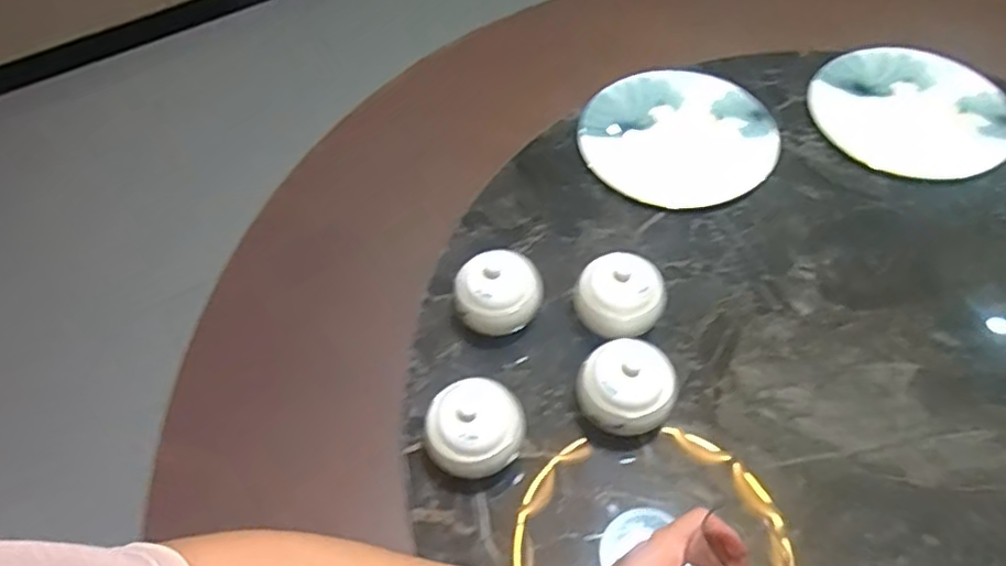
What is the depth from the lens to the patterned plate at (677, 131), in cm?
100.4
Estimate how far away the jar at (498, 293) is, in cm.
81.7
